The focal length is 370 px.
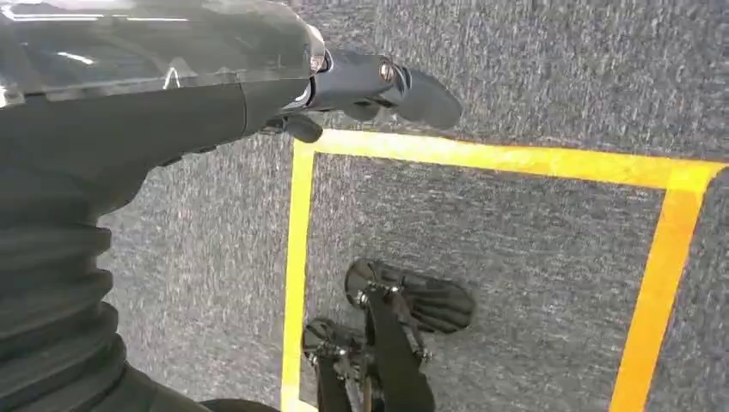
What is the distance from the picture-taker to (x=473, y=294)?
0.228 meters

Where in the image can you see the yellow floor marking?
(481, 158)
